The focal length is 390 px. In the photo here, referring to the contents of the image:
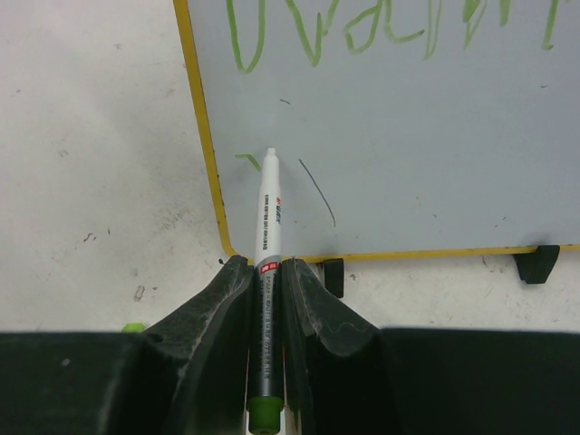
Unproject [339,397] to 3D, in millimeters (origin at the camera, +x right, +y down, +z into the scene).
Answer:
(6, 22, 48)

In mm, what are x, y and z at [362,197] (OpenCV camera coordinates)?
(42, -12, 233)

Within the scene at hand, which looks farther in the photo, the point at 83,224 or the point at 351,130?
the point at 83,224

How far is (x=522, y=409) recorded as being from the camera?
0.096ft

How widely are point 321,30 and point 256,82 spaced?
3.7 cm

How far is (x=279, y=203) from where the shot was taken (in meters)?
0.16

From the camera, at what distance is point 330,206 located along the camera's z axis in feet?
0.78

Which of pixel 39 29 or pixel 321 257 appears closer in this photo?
pixel 321 257

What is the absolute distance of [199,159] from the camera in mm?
320

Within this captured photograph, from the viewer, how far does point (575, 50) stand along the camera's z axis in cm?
17.7

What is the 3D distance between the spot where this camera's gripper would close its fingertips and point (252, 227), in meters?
0.10

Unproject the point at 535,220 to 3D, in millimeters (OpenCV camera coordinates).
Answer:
(153, 2, 250)

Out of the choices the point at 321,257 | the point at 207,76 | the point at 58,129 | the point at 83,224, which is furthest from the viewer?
the point at 58,129

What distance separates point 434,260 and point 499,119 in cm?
12.0

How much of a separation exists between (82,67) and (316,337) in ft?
1.26

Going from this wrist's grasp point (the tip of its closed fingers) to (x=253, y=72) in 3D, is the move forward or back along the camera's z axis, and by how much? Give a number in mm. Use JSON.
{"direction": "forward", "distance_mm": 30}

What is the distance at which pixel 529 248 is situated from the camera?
10.53 inches

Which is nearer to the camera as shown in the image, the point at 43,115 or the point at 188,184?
the point at 188,184

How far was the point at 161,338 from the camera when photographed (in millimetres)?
71

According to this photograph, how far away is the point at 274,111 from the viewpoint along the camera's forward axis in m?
0.19

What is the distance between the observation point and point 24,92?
345mm

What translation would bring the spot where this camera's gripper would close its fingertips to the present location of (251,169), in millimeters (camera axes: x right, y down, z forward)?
(-12, -44, 68)

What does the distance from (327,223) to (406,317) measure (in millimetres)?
91

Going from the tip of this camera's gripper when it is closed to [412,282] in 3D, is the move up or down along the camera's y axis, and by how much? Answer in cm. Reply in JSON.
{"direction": "down", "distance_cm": 2.8}

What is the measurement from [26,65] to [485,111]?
1.285 ft

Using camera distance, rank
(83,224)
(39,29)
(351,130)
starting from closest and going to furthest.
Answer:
(351,130) → (83,224) → (39,29)

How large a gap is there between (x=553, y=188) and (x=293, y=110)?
161mm
